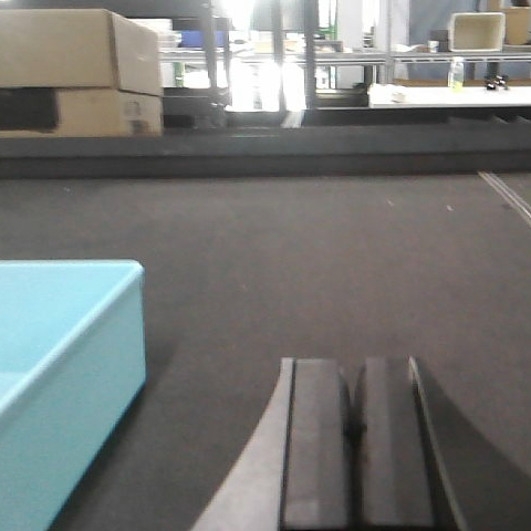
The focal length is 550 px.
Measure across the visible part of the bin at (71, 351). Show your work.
Actual size ≈ 16.8 cm
Edge pixels: (71, 261), (71, 495)
Size in pixels = 495 - 261 = 234 px
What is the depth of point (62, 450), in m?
0.328
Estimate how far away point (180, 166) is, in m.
1.000
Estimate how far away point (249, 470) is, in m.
0.083
